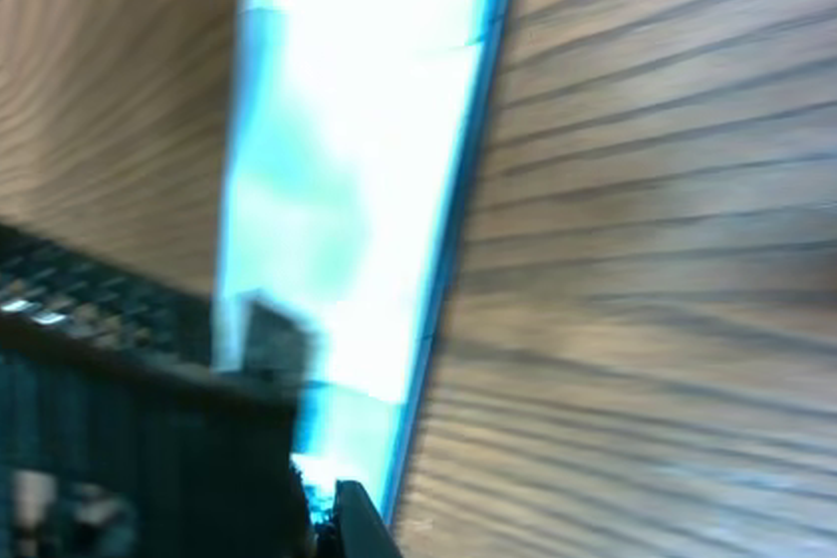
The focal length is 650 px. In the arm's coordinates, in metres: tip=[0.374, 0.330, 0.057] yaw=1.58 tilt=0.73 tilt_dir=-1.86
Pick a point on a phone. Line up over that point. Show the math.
Phone: at (369, 24)
Spot straight below the gripper: (528, 380)
Gap right in the picture ≈ -0.045 m
Gap up in the picture ≈ 0.078 m
Picture right, in the arm's axes = (cos(yaw), sin(yaw)) = (cos(1.58), sin(1.58)) = (-0.009, 1.000)
Picture up, in the arm's axes = (-sin(yaw), cos(yaw)) = (-1.000, -0.009)
Move = gap right * picture right + gap up * picture up = -0.045 * (-0.009, 1.000) + 0.078 * (-1.000, -0.009) = (-0.078, -0.046) m
New position = tip + move = (0.374, 0.330) + (-0.078, -0.046) = (0.296, 0.284) m
Distance to move = sqrt((-0.078)^2 + (-0.046)^2) = 0.091 m
Lined up already (within 0.02 m)? 0.091 >= 0.02, so no
